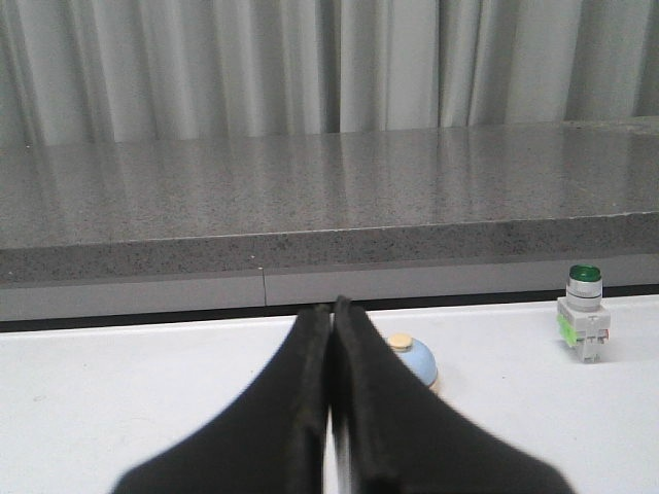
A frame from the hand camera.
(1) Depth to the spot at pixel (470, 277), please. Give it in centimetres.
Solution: Approximately 54.2cm.
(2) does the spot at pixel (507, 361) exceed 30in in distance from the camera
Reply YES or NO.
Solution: NO.
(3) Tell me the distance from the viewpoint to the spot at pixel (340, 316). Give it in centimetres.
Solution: It's 11.7cm away.
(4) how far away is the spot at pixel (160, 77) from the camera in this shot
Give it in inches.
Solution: Estimated at 42.8in.
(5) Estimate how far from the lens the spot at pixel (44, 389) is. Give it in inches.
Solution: Close to 17.4in.
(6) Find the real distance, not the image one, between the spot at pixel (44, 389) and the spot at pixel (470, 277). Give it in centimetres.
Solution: 41.9cm
